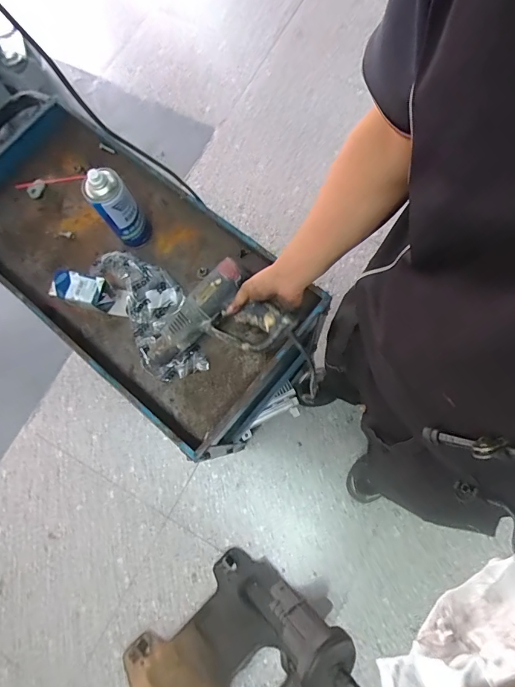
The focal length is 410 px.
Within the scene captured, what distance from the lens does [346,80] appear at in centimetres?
156.1

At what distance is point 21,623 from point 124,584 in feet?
1.050

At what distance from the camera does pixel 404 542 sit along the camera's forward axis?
1.294 meters

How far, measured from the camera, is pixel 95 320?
775mm

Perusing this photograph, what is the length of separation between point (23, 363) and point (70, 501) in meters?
0.486

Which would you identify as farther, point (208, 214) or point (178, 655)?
point (178, 655)

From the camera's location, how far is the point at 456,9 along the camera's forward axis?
0.681 ft

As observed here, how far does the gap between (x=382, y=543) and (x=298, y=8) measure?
6.545 ft

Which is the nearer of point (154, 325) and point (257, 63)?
point (154, 325)

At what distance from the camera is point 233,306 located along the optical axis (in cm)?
67.1

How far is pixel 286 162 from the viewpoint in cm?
157.2

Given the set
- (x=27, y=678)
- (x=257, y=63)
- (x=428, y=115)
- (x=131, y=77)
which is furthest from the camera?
(x=131, y=77)

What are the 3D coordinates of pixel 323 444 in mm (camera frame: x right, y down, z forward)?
(224, 343, 1374)

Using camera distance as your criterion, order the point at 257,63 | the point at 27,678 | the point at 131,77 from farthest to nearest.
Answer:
the point at 131,77 → the point at 257,63 → the point at 27,678

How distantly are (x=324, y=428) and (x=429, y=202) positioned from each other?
1184 millimetres

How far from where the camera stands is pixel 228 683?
3.964 ft

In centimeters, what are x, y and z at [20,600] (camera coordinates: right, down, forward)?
(-73.9, 80.1, 126.2)

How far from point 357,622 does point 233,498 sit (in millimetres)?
519

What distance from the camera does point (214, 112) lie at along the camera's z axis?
1645mm

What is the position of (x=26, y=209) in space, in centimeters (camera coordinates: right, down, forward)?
(-47.9, -27.8, 84.1)

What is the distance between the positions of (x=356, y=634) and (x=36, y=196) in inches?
56.64

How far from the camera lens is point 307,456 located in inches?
53.82

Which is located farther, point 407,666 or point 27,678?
point 27,678
